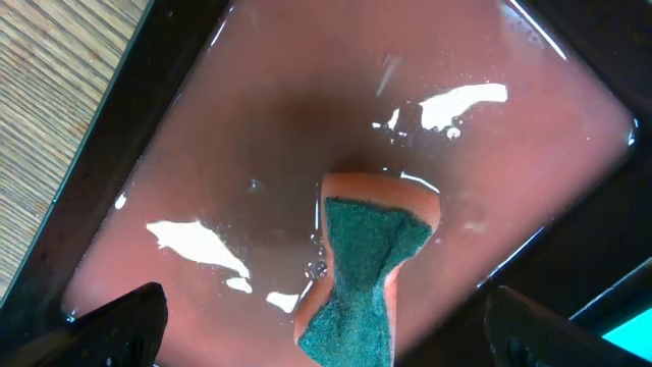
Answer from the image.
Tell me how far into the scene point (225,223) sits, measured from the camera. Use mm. 162 millimetres.
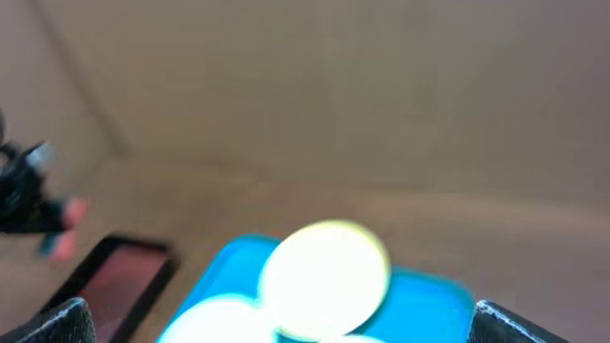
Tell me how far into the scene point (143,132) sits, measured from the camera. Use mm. 986 millimetres.
